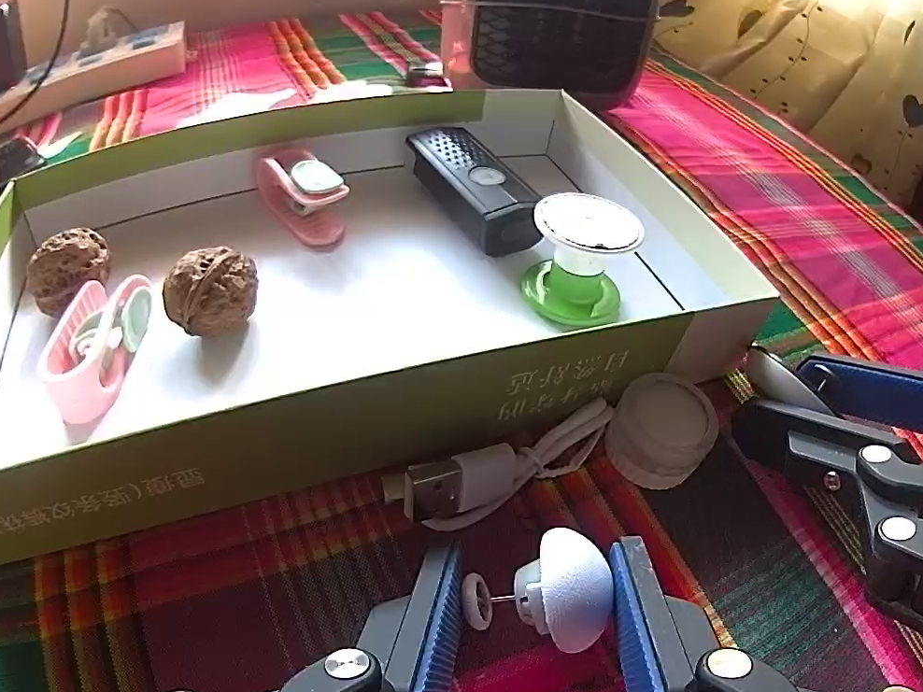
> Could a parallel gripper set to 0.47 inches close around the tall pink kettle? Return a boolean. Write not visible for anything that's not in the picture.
not visible
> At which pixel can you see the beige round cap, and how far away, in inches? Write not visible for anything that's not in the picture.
661,432, 5.6 inches
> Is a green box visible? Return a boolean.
True
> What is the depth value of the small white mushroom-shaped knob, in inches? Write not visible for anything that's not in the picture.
~4.1 inches
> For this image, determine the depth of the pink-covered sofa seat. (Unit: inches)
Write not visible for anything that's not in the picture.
not visible
